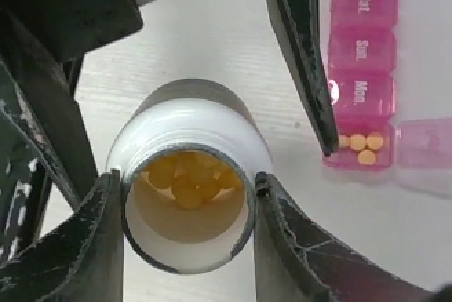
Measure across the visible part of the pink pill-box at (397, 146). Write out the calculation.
Real span ≈ 2.3 cm
Edge pixels: (397, 125), (398, 165)
Span in pixels = √((398 − 397)² + (165 − 125)²) = 40 px
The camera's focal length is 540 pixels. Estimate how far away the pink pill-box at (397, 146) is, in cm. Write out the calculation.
Distance = focal length × real span ÷ span in pixels = 540 × 2.3 ÷ 40 = 31.1 cm
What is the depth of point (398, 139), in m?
0.30
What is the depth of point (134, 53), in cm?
36.5
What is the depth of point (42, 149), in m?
0.18
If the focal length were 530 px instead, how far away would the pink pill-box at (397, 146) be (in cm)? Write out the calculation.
Distance = focal length × real span ÷ span in pixels = 530 × 2.3 ÷ 40 = 30.5 cm
